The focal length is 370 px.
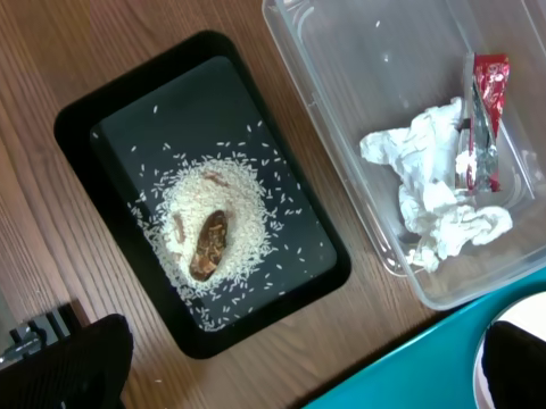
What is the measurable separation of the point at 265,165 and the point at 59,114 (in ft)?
0.636

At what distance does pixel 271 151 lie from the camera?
1.245 feet

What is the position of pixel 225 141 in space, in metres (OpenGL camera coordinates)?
(-0.047, 0.064, -0.381)

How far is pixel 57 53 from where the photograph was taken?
38.7 centimetres

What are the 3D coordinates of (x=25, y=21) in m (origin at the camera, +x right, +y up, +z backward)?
(-0.242, 0.181, -0.387)

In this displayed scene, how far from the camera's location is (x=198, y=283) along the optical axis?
15.45 inches

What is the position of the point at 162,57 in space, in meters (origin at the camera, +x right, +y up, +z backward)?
(-0.102, 0.137, -0.355)

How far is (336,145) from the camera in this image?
0.359m

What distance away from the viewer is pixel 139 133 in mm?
385

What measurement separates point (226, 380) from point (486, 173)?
33.7cm

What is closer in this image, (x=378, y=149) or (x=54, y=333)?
(x=378, y=149)

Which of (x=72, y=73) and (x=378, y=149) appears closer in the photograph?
(x=378, y=149)

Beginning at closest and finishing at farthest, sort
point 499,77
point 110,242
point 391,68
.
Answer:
point 499,77 < point 391,68 < point 110,242

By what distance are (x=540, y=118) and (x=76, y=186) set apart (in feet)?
1.504

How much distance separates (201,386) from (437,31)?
44.8 centimetres

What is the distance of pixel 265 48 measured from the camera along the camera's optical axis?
0.373 meters

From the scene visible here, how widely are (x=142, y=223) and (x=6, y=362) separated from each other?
19.8cm

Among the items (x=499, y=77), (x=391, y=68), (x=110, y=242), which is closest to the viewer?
(x=499, y=77)

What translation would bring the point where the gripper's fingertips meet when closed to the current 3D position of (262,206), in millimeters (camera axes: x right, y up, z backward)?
(-19, 32, -289)

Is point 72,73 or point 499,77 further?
point 72,73

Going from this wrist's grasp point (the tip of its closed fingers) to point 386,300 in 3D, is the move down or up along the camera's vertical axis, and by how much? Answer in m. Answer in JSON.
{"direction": "down", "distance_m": 0.069}

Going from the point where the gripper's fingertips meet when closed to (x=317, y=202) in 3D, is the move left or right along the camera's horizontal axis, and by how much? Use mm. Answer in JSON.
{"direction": "right", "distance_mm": 39}

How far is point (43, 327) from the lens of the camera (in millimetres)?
398

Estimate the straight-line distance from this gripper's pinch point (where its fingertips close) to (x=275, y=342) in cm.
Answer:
32.2

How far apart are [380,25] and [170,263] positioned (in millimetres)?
324

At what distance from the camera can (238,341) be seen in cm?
38.5

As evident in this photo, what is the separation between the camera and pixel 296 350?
39.5 cm
